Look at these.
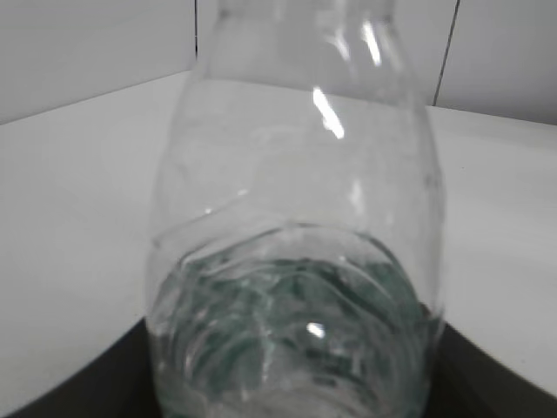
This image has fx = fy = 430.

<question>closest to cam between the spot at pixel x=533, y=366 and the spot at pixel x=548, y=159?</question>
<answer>spot at pixel x=533, y=366</answer>
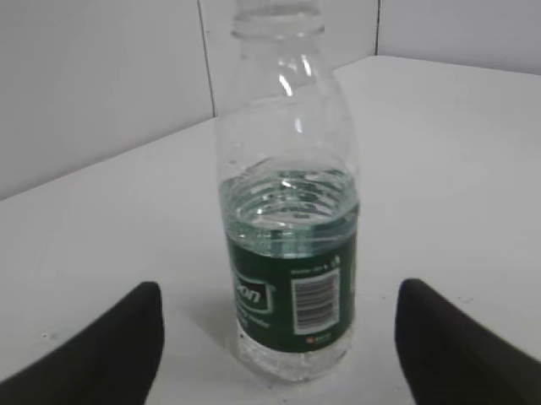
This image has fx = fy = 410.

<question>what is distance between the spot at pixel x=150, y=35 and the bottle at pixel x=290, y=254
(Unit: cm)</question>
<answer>34</answer>
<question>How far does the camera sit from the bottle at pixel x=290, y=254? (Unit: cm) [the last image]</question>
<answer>16</answer>
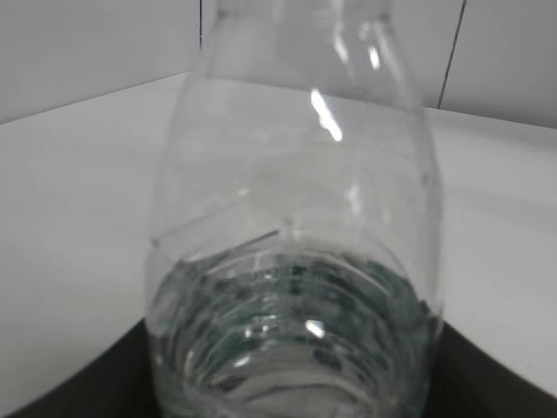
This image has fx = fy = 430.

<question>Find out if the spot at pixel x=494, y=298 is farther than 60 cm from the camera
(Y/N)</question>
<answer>N</answer>
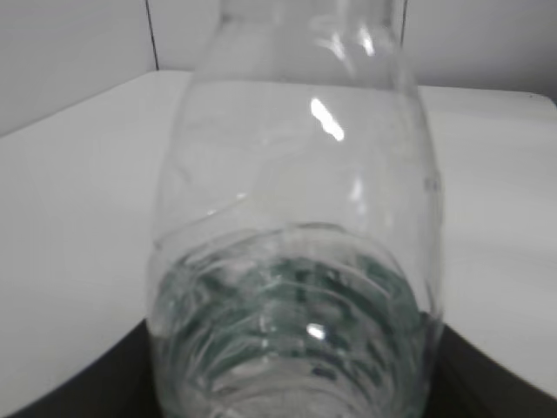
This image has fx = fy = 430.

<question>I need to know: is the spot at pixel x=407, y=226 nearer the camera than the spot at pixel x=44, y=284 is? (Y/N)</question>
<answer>N</answer>
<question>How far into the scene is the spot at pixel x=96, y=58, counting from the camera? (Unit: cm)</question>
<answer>57</answer>
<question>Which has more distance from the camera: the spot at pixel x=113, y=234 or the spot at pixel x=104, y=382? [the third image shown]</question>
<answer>spot at pixel x=113, y=234</answer>
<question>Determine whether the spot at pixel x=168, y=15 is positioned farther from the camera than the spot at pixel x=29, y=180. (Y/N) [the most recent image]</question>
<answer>Y</answer>
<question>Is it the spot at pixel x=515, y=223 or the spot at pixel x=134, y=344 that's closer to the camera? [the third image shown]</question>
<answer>spot at pixel x=134, y=344</answer>
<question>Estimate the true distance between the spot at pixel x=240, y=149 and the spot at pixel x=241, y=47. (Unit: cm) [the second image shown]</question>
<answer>16</answer>
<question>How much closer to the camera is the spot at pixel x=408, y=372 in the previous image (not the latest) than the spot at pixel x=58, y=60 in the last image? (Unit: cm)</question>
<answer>41</answer>
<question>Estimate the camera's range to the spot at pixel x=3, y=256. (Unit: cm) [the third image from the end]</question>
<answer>29</answer>
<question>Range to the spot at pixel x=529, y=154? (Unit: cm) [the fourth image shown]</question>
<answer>44</answer>
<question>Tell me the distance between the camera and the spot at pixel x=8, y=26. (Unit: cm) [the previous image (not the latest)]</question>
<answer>40</answer>
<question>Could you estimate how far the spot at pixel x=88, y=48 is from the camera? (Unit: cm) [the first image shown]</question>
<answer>50</answer>
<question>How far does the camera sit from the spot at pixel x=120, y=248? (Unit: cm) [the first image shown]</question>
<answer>26</answer>
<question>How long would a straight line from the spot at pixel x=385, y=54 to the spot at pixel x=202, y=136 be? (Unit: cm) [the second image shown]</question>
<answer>43</answer>
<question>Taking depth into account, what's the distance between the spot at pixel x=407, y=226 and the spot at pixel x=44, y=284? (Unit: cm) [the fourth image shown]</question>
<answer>25</answer>
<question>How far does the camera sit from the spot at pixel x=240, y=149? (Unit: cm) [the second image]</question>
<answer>43</answer>
